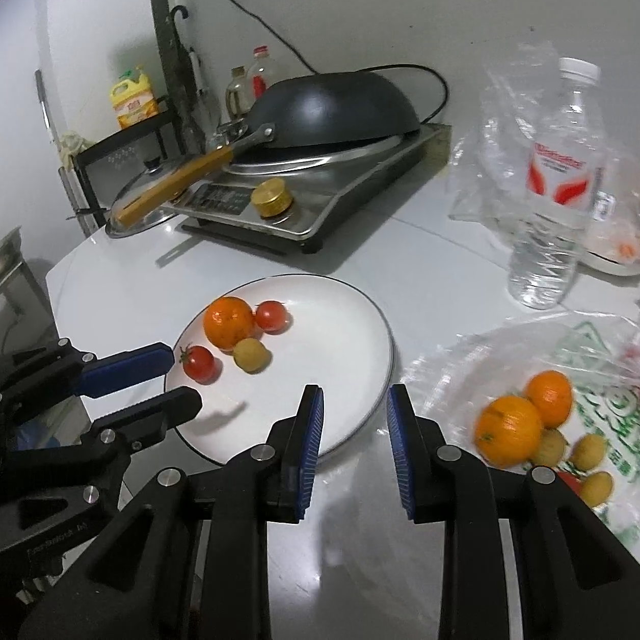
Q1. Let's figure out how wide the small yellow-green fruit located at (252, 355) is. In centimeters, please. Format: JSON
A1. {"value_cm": 2.9}

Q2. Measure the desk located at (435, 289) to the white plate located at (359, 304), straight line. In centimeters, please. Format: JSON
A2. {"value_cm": 9.1}

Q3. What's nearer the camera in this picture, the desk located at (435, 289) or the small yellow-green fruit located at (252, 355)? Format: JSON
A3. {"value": "small yellow-green fruit"}

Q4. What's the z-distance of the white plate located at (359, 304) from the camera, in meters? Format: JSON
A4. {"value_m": 0.254}

